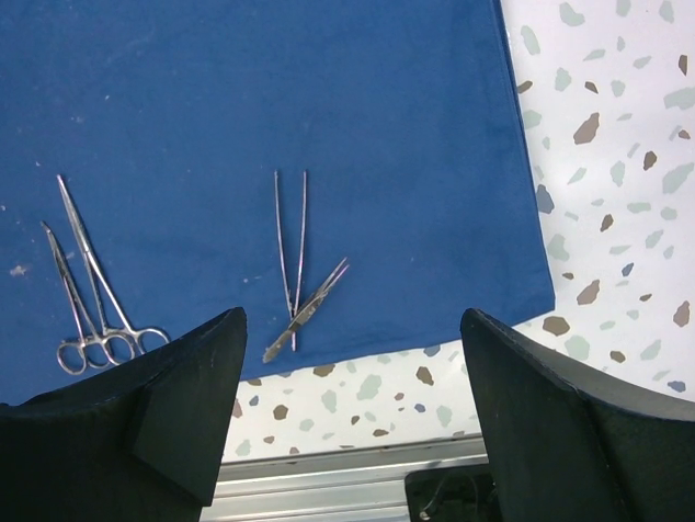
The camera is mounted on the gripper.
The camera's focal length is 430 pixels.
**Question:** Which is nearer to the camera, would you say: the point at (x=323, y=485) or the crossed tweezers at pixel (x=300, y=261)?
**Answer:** the crossed tweezers at pixel (x=300, y=261)

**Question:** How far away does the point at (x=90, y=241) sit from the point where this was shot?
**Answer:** 32.5 cm

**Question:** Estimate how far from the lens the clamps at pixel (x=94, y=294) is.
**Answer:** 33.7 cm

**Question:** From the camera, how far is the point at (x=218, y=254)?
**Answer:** 32.2 cm

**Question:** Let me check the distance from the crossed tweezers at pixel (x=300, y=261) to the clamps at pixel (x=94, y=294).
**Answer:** 16.6 cm

